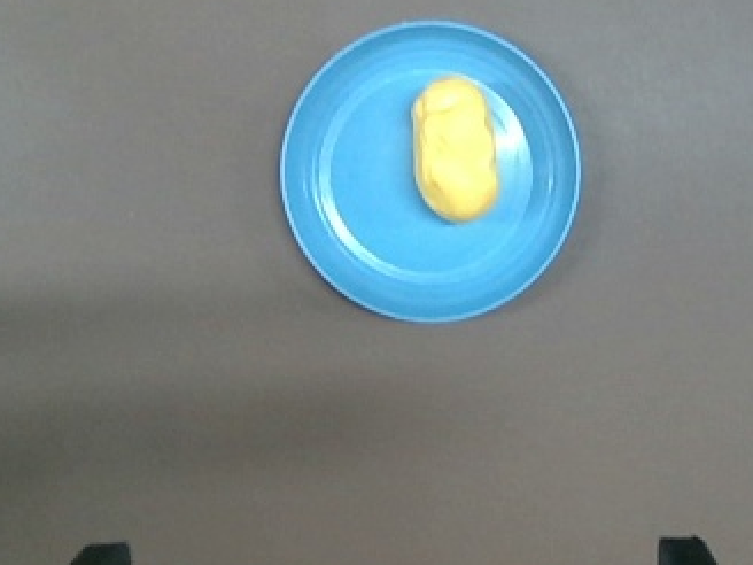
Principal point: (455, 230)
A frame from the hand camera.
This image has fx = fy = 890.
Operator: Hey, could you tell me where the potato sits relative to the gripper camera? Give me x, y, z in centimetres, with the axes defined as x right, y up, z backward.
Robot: [-0.1, 5.0, -55.1]
